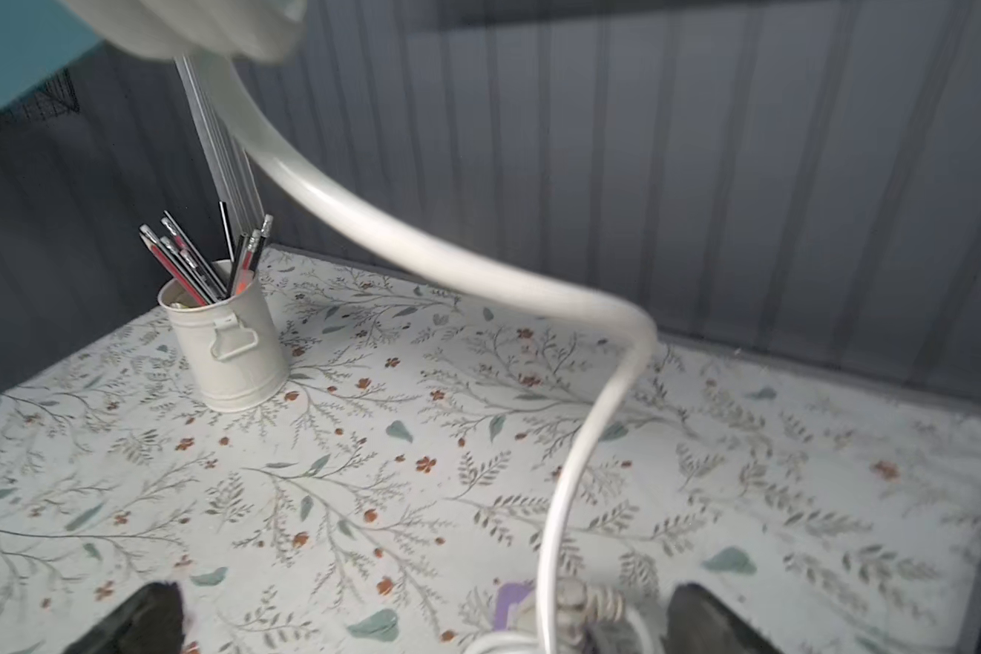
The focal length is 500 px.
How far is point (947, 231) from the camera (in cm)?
36.8
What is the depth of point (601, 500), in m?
0.361
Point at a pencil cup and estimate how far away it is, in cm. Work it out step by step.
Pixel: (224, 333)
Edge pixels: (184, 356), (271, 317)
Size in pixels = sqrt((271 - 184)**2 + (356 - 317)**2) = 95 px
Real size ~ 8.5 cm
Depth = focal length * real size / size in pixels = 500 * 8.5 / 95 = 44.7 cm
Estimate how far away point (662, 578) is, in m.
0.311
